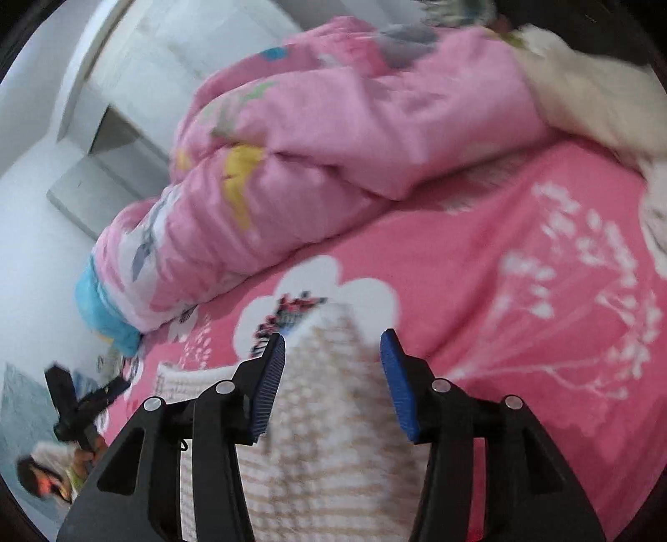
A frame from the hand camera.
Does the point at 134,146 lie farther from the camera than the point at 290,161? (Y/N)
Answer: Y
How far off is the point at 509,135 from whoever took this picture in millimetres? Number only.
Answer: 186
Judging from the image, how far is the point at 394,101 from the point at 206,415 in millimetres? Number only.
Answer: 277
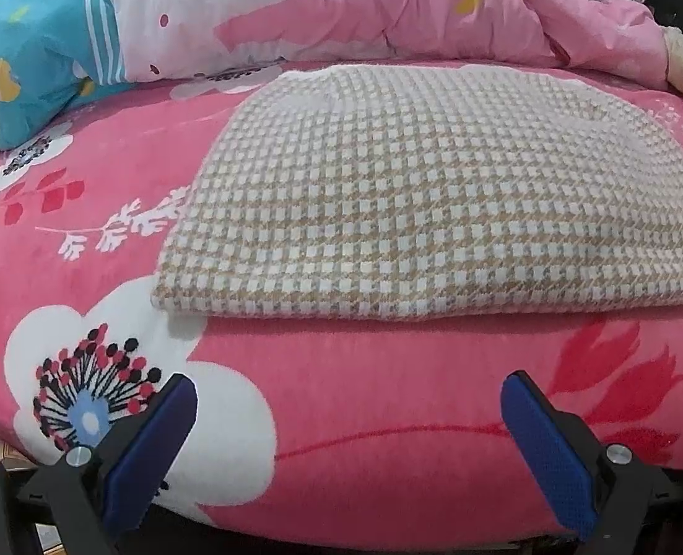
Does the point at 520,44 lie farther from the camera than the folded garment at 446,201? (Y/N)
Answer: Y
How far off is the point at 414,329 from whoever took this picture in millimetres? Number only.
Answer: 221
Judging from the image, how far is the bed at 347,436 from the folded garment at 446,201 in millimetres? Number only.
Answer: 149
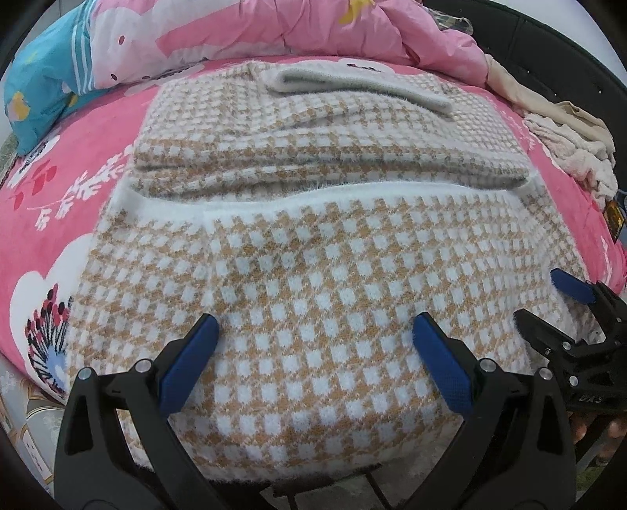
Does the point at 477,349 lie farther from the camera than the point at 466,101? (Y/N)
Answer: N
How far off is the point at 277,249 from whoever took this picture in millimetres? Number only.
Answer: 123
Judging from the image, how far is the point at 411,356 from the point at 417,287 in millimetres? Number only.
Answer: 36
